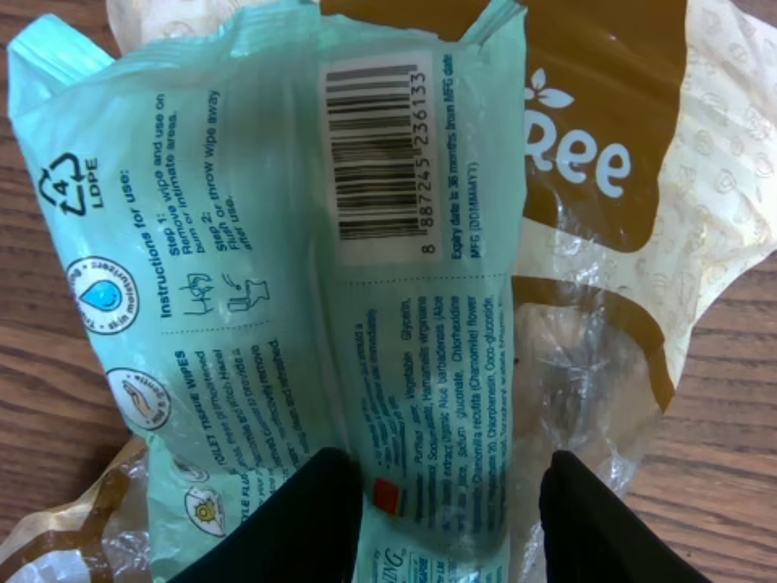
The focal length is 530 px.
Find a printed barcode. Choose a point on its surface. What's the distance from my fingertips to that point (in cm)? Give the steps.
Where the fingertips would meet: pixel (435, 479), depth ≈ 9.5 cm
Printed barcode: pixel (394, 110), depth ≈ 7.2 cm
Ahead = object depth - fingertip depth = 7.2 - 9.5 = -2.3 cm
Right of the fingertips ≈ -0.5 cm
Down from the fingertips ≈ -5.9 cm
Total distance = sqrt(ahead^2 + right^2 + down^2) = sqrt((-2.3)^2 + (-0.5)^2 + (-5.9)^2) = 6.4 cm
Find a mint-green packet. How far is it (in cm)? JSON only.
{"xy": [274, 162], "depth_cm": 7.8}
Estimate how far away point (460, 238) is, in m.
0.08
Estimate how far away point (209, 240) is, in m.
0.08
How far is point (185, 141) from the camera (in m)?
0.08
